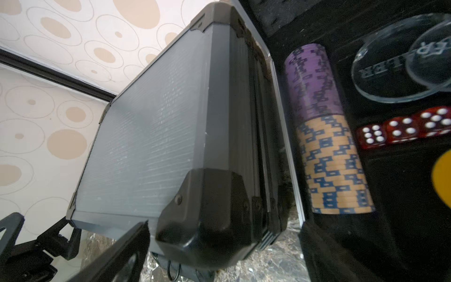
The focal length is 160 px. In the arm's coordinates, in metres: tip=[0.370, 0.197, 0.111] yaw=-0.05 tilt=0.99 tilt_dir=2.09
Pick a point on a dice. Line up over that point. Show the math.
Dice: at (401, 126)
Spot straight below the gripper: (225, 230)
Gap right in the picture ≈ 0.099 m
Gap up in the picture ≈ 0.064 m
Picture right, in the arm's axes = (cos(yaw), sin(yaw)) = (cos(-0.05), sin(-0.05)) = (0.999, -0.050)
Picture up, in the arm's axes = (-sin(yaw), cos(yaw)) = (0.050, 0.999)
Move = gap right × picture right + gap up × picture up = 0.099 × (0.999, -0.050) + 0.064 × (0.050, 0.999) = (0.102, 0.059) m
Target = tip + move = (0.370, 0.197) + (0.102, 0.059) = (0.472, 0.256) m
Length of the move = √(0.102² + 0.059²) = 0.118 m
Lined up to begin with (within 0.02 m)? 0.118 ≥ 0.02, so no
